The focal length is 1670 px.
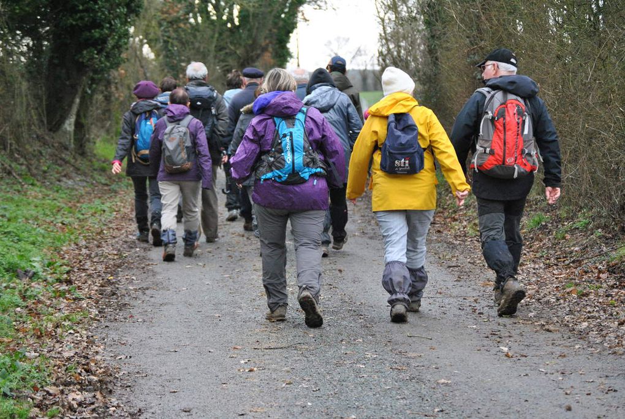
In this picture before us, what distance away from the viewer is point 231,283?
1787 centimetres

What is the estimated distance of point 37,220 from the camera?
24.6 meters

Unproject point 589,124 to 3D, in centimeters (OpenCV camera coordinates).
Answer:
(307, -94, 1848)

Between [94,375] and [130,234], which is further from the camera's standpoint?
[130,234]

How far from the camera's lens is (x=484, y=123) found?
13.5m

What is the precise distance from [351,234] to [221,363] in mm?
13303

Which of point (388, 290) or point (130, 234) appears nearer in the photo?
point (388, 290)

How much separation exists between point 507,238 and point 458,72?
14.6 meters

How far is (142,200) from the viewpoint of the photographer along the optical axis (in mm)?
23766

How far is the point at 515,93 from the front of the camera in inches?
531

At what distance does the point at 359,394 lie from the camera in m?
10.2

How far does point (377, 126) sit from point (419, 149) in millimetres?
453

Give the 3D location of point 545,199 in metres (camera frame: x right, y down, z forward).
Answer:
(3.34, -0.15, 23.98)

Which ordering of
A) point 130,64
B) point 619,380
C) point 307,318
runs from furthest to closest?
point 130,64
point 307,318
point 619,380

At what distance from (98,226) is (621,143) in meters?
11.7

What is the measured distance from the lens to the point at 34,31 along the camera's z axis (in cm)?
3762

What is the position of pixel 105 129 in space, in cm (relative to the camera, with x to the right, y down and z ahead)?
(-685, -265, 5522)

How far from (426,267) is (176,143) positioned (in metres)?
3.43

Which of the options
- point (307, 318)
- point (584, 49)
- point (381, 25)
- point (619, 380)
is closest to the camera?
point (619, 380)

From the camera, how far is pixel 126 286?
58.4 ft

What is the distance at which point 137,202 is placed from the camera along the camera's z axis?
23.8 metres

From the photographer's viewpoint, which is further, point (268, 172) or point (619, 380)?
point (268, 172)

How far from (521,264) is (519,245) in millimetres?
4493
